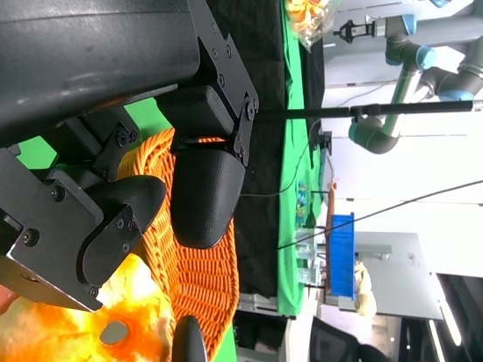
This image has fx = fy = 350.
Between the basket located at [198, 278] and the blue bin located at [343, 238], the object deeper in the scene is the blue bin.
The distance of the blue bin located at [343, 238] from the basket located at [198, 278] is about 721 mm.
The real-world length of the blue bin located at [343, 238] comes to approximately 262 mm.
